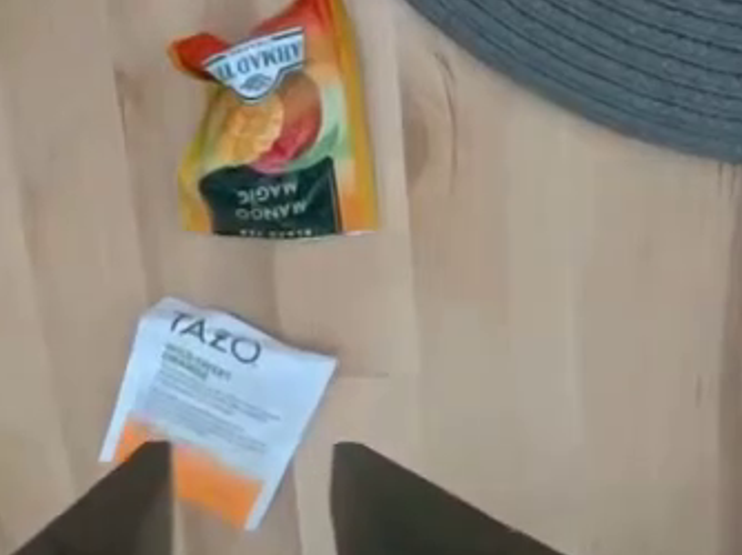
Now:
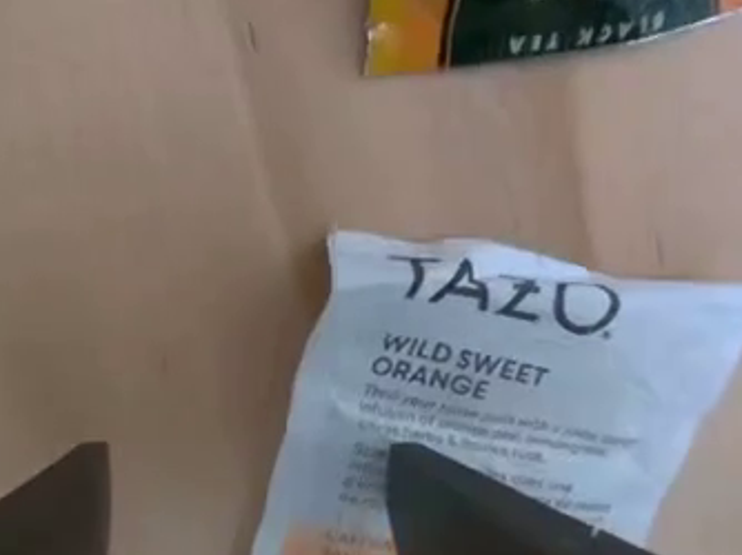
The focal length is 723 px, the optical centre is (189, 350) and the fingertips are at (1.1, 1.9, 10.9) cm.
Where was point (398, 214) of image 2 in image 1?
[193, 293]
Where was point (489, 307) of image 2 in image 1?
[205, 341]
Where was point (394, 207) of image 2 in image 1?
[191, 289]
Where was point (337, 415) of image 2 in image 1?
[148, 373]
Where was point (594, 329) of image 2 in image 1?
[249, 361]
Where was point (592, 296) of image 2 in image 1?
[248, 346]
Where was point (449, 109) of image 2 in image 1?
[218, 252]
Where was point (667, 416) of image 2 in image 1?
[292, 408]
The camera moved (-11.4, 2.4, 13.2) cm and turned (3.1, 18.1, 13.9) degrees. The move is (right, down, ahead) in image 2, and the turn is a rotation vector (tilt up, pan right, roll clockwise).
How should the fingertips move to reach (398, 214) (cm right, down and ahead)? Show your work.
Match in image 1: (193, 293)
Lens distortion: small
Corrected for the turn = (193, 293) rotated by (-3.1, -18.1, -13.9) degrees = (-50, 360)
Shift in x = -50 - 398 = -448 px
Pixels from centre = -50 - 189 = -239 px
Depth = (focal length * move right - pixels from centre * move ahead) / shift = (723 * (-11.4) - (-239) * 13.2) / (-448) = (-8242.2 - (-3154.8)) / (-448) = -5087.4 / (-448) = 11.4 cm
Right of the camera = (x - centre x) * depth / focal length = (398 - 189) * 11.4 / 723 = 3.3 cm
Down from the camera = (y - centre y) * depth / focal length = (214 - 350) * 11.4 / 723 = -2.1 cm
From the fingertips = (right, down, depth) - fingertips = (3.3, -2.1, 11.4) - (1.1, 1.9, 10.9) = (2.2, -4.0, 0.5) cm
Would the fingertips close on that exact spot? no
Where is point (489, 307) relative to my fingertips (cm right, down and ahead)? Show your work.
Match in image 1: (205, 341)
Lens distortion: small
Corrected for the turn = (205, 341) rotated by (-3.1, -18.1, -13.9) degrees = (-25, 405)
Shift in x = -25 - 489 = -514 px
Pixels from centre = -25 - 189 = -214 px
Depth = (focal length * move right - pixels from centre * move ahead) / shift = (723 * (-11.4) - (-214) * 13.2) / (-514) = (-8242.2 - (-2824.8)) / (-514) = -5417.4 / (-514) = 10.5 cm
Right of the camera = (x - centre x) * depth / focal length = (489 - 189) * 10.5 / 723 = 4.4 cm
Down from the camera = (y - centre y) * depth / focal length = (307 - 350) * 10.5 / 723 = -0.6 cm
From the fingertips = (right, down, depth) - fingertips = (4.4, -0.6, 10.5) - (1.1, 1.9, 10.9) = (3.3, -2.5, -0.4) cm
Would the fingertips close on that exact spot? no
